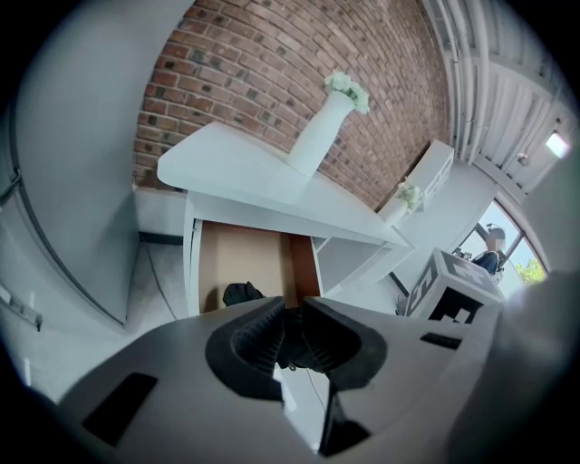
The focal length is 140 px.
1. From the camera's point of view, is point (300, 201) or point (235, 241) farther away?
point (235, 241)
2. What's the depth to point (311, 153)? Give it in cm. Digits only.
33.6
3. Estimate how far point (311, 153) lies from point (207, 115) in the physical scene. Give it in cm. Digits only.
49.7
